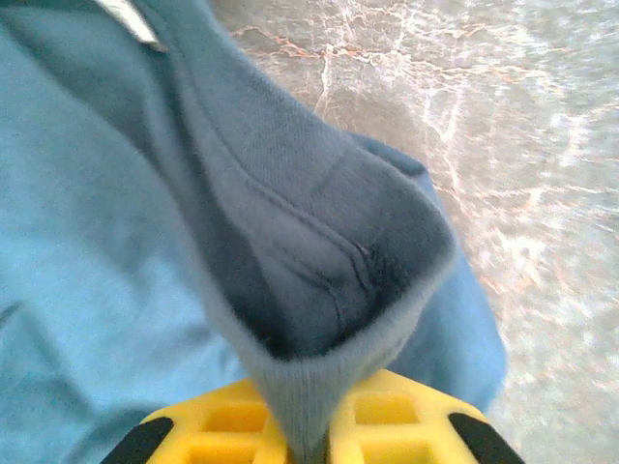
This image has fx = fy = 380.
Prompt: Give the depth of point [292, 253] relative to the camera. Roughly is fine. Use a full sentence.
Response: The distance between the lens and point [292, 253] is 16 cm.

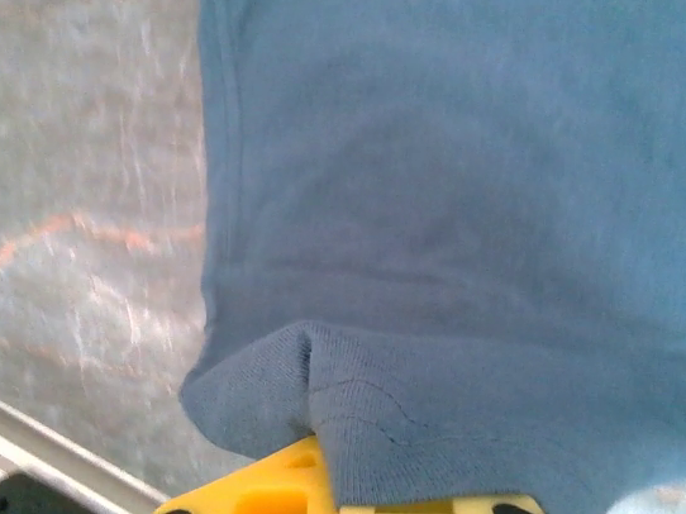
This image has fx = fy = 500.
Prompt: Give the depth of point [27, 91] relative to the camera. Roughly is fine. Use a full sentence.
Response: The distance between the lens and point [27, 91] is 27 cm.

